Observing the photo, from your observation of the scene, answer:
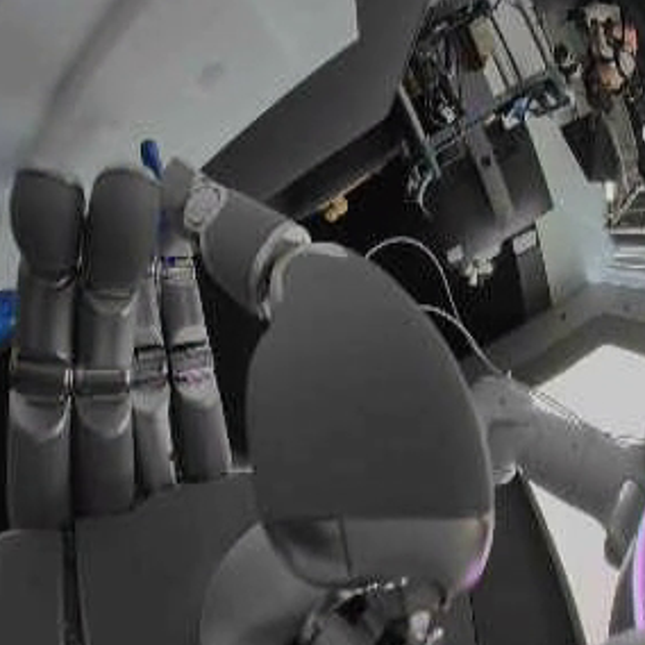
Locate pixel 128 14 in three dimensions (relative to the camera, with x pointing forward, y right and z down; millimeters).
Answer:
(60, -53, -77)

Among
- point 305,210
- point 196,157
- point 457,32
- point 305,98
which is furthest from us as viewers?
point 305,210

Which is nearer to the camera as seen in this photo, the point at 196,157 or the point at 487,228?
the point at 196,157

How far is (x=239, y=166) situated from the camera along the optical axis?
30.3cm

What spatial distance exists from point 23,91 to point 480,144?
50.56 inches

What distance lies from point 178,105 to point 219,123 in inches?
2.23

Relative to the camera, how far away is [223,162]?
0.857ft

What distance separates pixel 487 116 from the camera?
38.81 inches

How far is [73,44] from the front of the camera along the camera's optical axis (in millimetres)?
55

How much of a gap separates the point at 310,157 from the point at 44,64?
0.469 metres

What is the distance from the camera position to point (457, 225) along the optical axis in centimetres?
118.6

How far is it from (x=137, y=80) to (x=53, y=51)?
0.038 metres

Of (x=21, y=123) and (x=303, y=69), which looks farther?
(x=303, y=69)

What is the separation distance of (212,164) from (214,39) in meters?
0.164

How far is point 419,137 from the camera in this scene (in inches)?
39.77

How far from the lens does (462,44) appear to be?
40.24 inches

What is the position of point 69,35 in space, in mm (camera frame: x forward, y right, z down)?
(52, -69, -70)

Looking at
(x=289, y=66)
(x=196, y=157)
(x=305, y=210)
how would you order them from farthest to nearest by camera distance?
(x=305, y=210) → (x=196, y=157) → (x=289, y=66)

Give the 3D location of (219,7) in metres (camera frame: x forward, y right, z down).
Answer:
(0.084, -0.031, -0.094)

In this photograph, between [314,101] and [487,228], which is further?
[487,228]

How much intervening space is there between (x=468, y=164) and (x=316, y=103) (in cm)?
107.1

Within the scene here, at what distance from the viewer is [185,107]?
13.0 cm

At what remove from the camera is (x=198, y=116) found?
5.85 inches
